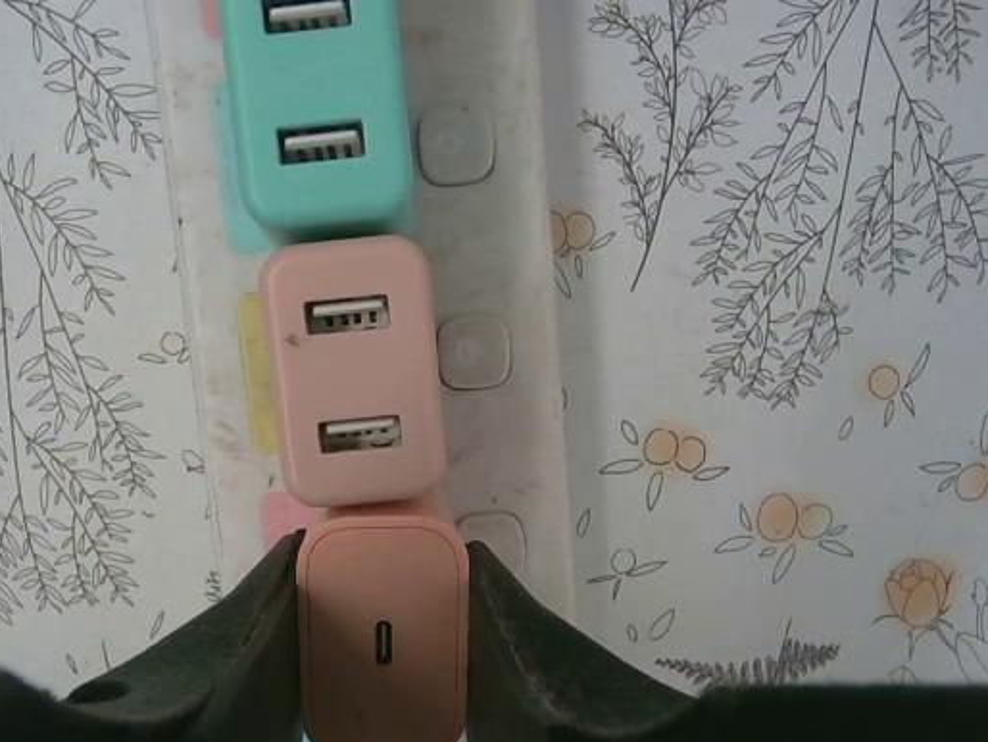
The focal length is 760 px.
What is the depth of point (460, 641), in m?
0.121
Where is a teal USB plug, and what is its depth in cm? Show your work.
Location: (312, 66)
Edges: (234, 123), (406, 109)
Size in the image = √((406 - 234)² + (123 - 109)²) = 173 px
True size ≈ 2.5 cm
Depth = focal length · true size / size in the image = 760 · 2.5 / 173 = 11.0 cm
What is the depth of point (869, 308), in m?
0.189
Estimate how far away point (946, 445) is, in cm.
19.4
